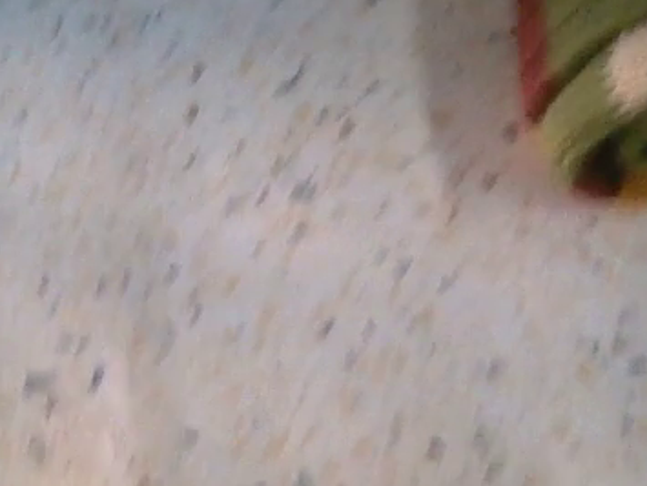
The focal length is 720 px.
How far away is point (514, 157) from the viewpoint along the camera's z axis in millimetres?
117

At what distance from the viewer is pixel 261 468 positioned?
0.105 m

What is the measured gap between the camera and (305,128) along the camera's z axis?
12.4 cm

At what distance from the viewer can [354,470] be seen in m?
0.104

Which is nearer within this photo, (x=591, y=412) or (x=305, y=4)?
(x=591, y=412)

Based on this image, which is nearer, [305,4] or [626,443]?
[626,443]

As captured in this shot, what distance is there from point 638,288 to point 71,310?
9.0cm

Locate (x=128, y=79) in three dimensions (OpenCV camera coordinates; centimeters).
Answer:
(-3.6, -3.0, 13.2)

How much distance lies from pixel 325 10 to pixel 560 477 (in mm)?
88

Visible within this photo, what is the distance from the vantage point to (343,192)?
119mm

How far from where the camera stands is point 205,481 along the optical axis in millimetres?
106

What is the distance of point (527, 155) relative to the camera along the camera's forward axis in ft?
0.384

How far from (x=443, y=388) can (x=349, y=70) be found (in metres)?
0.057

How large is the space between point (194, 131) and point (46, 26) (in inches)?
1.55

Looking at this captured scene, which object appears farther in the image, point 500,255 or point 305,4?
point 305,4

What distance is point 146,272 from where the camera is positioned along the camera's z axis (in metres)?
0.119

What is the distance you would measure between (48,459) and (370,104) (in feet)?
0.259

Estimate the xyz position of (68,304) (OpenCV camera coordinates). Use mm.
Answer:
(-43, 10, 119)

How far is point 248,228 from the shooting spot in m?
0.119

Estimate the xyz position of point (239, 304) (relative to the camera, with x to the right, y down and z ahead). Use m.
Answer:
(-0.014, 0.010, 0.115)
